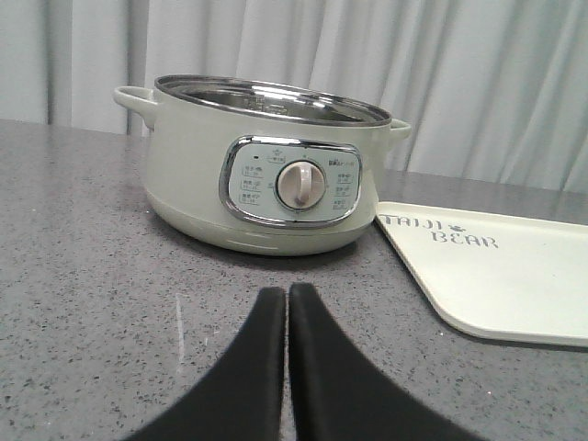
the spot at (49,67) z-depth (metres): 0.740
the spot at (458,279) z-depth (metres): 0.427
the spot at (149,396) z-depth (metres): 0.250
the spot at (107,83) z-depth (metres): 0.738
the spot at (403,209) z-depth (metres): 0.591
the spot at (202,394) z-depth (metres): 0.070
